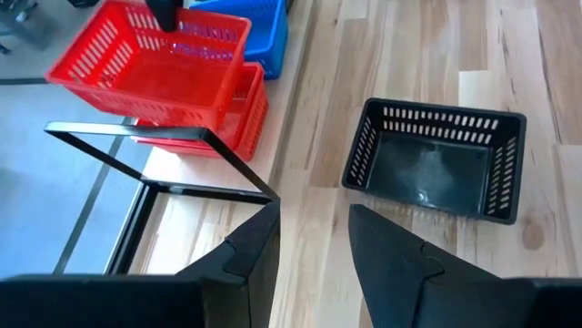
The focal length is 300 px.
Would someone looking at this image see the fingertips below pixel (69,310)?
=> No.
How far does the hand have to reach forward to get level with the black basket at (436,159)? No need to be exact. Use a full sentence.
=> In the pointing direction, the distance still to close between the jaws and the black basket is 23 centimeters.
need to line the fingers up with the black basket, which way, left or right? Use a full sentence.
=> To grasp the black basket, the jaws have to slide right.
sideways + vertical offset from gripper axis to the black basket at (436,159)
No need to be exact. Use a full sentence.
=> To line the gripper up with the black basket at (436,159) in its own frame, it should move 16 centimeters to the right and 6 centimeters down.
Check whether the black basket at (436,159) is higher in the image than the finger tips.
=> Yes.
